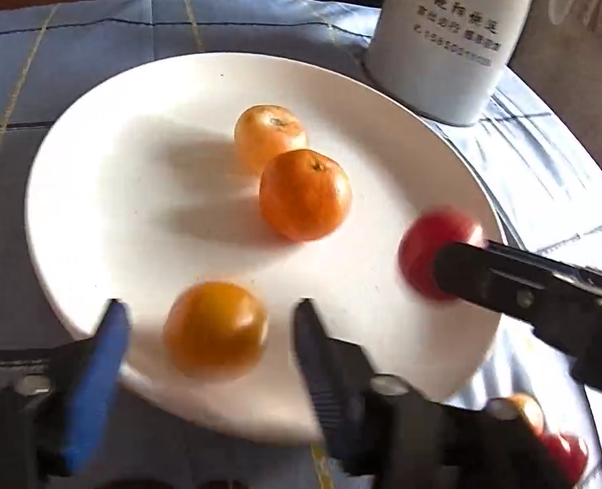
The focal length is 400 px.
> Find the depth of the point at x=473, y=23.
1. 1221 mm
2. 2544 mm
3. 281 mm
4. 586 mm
3
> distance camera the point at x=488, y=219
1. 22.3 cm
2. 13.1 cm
1
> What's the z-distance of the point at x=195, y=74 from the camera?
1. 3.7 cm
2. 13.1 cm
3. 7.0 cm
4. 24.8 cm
4
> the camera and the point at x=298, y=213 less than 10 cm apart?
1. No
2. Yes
1
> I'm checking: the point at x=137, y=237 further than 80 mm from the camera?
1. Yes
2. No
1
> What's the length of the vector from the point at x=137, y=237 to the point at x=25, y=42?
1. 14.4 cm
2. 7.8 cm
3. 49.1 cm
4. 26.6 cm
4
